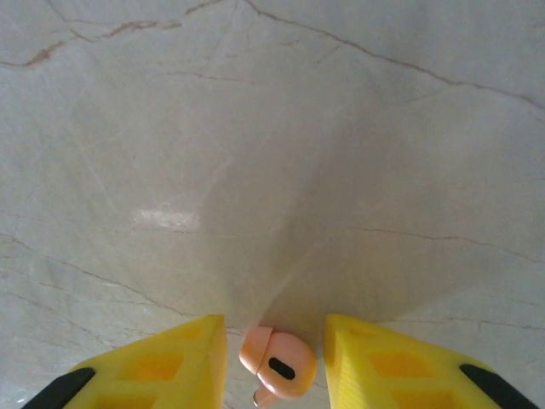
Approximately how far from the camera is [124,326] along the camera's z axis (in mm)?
106

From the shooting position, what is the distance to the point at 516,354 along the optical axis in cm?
8.4

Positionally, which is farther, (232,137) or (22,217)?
(22,217)

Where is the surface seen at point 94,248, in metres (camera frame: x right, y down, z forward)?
(-0.050, 0.012, 0.095)

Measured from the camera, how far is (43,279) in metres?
0.104

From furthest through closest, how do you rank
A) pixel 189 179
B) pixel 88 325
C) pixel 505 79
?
1. pixel 88 325
2. pixel 189 179
3. pixel 505 79

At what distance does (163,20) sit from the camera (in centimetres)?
6.6

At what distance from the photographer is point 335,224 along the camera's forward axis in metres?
0.078

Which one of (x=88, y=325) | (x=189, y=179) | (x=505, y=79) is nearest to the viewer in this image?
(x=505, y=79)

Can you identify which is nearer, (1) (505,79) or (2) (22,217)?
(1) (505,79)

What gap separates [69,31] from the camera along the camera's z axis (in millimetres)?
71

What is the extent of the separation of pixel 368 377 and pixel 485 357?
0.048 m

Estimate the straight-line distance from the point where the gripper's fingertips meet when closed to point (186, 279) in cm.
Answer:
2.8

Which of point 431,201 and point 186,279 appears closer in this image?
point 431,201

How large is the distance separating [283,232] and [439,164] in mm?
37

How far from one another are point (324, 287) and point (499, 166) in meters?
0.047

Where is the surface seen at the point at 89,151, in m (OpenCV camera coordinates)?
(-0.044, -0.013, 0.082)

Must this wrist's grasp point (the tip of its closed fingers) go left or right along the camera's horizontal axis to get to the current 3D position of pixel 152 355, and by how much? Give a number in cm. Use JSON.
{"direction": "left", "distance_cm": 2.6}

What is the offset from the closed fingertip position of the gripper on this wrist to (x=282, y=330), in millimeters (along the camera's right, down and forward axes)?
(2, 0, 2)

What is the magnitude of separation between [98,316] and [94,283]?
0.045 feet

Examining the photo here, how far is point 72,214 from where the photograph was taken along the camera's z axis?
91mm

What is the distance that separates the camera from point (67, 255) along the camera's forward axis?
0.321 ft

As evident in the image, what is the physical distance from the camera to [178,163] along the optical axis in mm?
79

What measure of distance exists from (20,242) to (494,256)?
0.128m

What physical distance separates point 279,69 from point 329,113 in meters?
0.013

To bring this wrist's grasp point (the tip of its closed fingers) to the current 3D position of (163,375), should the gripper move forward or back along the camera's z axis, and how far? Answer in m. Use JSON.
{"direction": "back", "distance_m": 0.024}

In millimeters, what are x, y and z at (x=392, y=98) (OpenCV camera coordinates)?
(24, -21, 65)
